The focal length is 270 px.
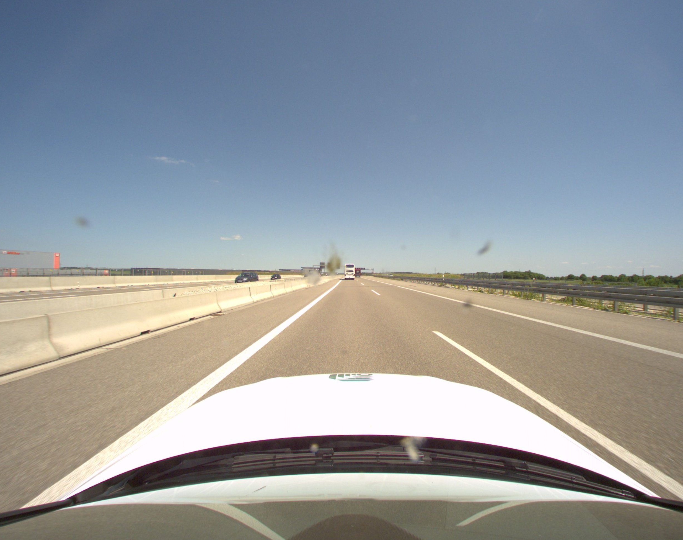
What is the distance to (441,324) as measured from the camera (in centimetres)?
792

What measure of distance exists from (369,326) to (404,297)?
10.1 m

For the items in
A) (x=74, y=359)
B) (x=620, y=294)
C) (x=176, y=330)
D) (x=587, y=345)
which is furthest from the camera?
(x=620, y=294)

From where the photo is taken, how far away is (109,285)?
28988mm

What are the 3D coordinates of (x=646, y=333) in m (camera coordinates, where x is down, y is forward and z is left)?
(1.55, 6.42, -7.49)

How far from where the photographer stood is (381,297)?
17155 mm

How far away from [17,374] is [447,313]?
10.9m

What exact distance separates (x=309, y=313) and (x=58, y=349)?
22.3 ft

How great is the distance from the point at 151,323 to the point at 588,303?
58.7 ft

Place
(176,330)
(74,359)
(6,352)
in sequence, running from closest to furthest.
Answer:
(6,352)
(74,359)
(176,330)

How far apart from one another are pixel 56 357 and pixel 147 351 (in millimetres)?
1358

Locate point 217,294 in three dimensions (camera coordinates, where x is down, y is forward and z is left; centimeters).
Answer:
(101, 1119, 510)

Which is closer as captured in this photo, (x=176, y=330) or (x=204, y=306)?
(x=176, y=330)

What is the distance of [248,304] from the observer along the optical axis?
13.8m

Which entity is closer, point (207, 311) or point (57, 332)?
point (57, 332)

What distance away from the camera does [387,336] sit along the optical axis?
21.1 ft

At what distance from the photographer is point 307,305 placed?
43.3 feet

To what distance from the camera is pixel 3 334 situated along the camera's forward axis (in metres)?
4.36

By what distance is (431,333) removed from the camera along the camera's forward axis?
264 inches

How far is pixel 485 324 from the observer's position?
7863 millimetres

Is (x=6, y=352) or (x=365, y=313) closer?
(x=6, y=352)

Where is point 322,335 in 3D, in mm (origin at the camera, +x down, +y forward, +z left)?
(1619, 6760, 475)

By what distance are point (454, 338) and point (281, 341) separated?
4025 mm
